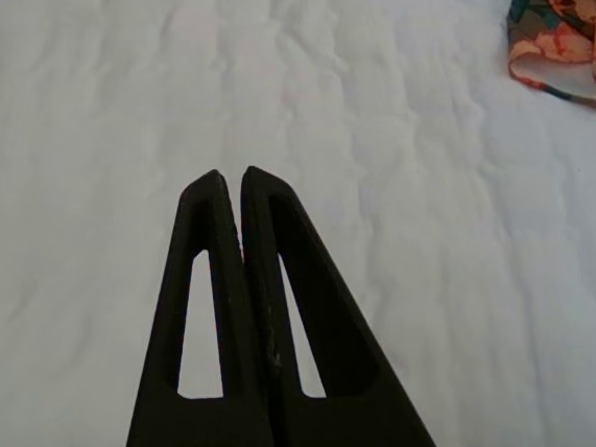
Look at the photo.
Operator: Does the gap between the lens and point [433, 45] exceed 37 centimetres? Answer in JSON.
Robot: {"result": true}
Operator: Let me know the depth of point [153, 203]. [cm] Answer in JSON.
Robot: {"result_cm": 62.0}
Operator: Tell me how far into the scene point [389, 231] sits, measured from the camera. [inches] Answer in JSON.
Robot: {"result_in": 24.9}
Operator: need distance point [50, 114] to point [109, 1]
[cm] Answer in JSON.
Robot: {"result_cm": 16.5}
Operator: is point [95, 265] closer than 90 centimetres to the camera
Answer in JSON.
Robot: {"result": true}
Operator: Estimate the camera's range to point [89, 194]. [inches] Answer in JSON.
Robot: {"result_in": 24.2}
